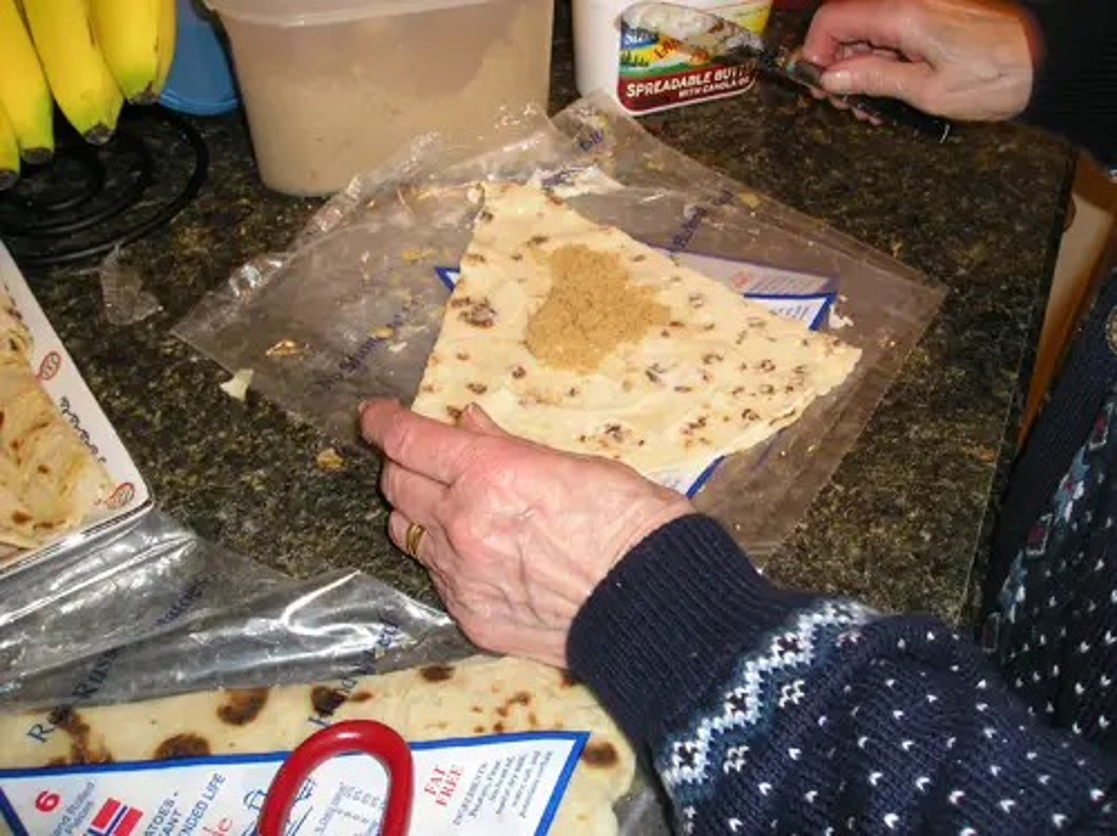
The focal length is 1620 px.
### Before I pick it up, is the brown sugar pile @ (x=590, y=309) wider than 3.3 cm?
Yes

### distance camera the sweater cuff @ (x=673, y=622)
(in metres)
About 0.619 m from the camera.

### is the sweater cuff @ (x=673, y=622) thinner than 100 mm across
Yes

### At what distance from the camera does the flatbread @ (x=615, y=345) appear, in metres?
Around 0.804 m.

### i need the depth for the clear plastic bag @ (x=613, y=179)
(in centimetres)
Maybe 91.1 cm.

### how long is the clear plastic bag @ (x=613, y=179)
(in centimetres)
Probably 38.3 cm.

